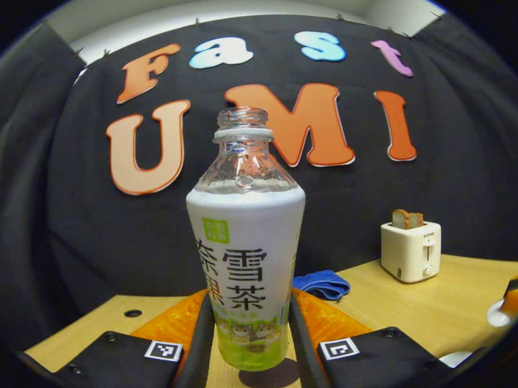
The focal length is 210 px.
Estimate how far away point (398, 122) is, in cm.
51.8
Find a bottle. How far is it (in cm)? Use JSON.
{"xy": [246, 196], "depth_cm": 7.5}
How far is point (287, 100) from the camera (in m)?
0.488
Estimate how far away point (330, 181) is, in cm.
48.7
